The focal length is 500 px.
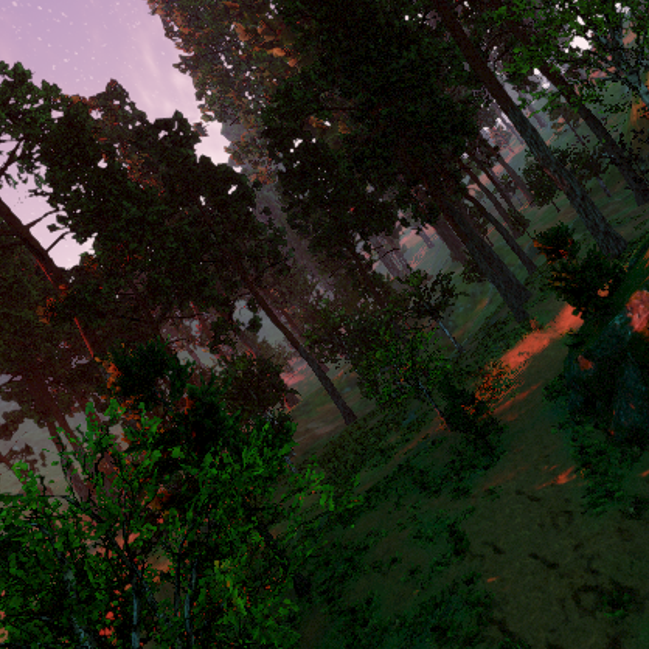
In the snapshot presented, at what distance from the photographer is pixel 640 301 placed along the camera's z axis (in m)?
13.5

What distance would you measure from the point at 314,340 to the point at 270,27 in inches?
1680

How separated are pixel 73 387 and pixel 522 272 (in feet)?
141

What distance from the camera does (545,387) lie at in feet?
71.4

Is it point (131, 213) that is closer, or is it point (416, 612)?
point (416, 612)

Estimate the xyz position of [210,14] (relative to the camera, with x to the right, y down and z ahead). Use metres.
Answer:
(-15.56, -43.00, 67.42)

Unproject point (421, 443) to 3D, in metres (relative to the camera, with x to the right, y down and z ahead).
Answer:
(5.10, 5.99, 25.70)

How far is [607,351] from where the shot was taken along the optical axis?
49.2 feet

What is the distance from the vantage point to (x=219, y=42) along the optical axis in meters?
71.0

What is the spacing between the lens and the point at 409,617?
15.6 metres

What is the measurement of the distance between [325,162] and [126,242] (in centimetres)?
1589

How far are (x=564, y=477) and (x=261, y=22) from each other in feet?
212

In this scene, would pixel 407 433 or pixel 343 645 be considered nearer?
pixel 343 645

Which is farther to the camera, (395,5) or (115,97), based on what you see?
(115,97)

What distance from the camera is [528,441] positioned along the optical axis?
19026mm

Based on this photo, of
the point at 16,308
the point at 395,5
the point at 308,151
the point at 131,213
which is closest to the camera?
the point at 395,5

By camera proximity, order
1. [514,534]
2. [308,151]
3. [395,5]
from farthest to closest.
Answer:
[308,151], [395,5], [514,534]

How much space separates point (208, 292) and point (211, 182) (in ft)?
36.5

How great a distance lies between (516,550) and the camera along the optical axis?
14.9 meters

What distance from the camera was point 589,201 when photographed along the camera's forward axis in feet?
88.8

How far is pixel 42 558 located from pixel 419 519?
1339 cm

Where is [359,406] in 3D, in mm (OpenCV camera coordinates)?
(3385, 7129, 45330)

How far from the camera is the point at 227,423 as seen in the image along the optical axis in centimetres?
1764
